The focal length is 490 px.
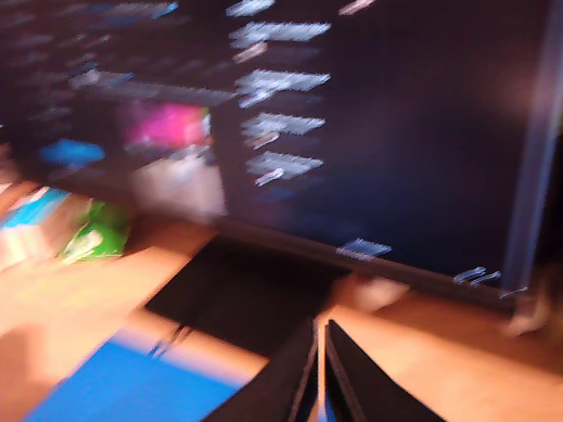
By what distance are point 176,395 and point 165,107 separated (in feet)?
0.703

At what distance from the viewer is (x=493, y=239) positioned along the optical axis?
0.956 feet

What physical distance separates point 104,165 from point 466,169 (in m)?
0.334

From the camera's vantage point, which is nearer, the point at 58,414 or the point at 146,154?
the point at 58,414

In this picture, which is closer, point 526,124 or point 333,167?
point 526,124

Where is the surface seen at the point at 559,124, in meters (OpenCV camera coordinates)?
(0.138, -0.043, 0.240)

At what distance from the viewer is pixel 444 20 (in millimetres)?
249

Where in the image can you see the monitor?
(285, 110)

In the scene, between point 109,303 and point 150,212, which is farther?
point 109,303

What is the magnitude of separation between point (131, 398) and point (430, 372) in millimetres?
247

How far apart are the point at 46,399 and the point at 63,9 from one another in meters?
0.291

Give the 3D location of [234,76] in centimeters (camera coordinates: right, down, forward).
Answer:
(-3.1, -9.2, 34.2)

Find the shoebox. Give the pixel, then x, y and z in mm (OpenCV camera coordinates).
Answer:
[101, 403], at (-112, 121, 314)

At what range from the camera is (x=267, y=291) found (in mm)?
527

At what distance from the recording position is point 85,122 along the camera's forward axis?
459 millimetres

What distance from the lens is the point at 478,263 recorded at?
1.000 ft

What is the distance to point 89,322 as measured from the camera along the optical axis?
54.3cm

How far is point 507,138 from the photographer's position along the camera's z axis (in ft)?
0.847

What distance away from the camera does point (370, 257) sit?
351 millimetres
